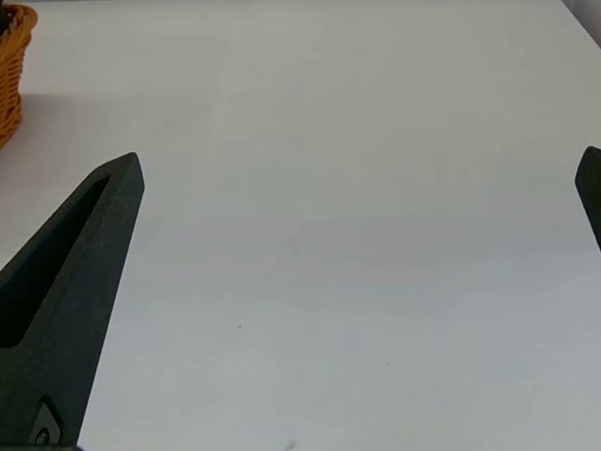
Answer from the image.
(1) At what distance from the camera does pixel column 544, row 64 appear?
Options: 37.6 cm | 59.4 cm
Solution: 59.4 cm
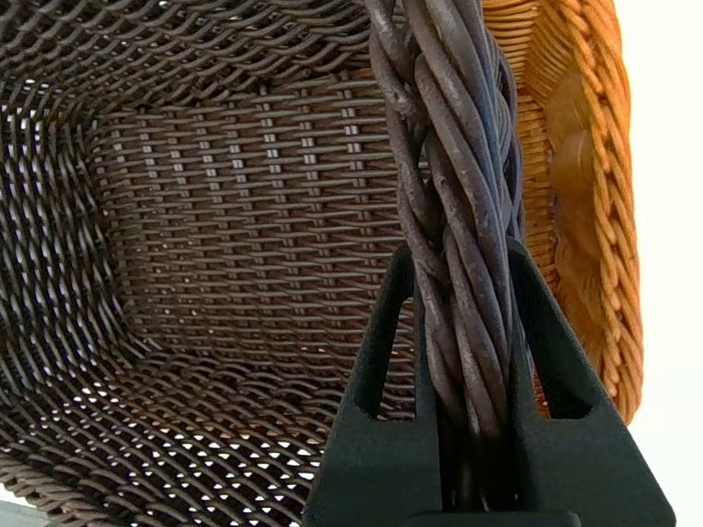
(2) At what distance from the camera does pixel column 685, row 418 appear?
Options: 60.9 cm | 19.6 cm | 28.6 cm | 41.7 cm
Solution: 28.6 cm
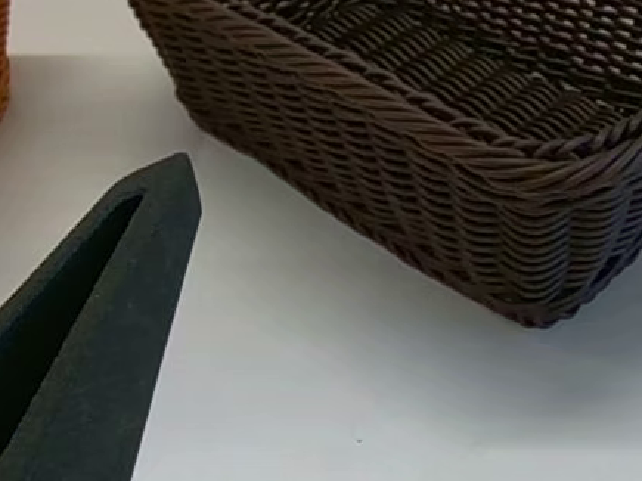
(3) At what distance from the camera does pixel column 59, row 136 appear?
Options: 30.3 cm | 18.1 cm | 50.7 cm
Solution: 50.7 cm
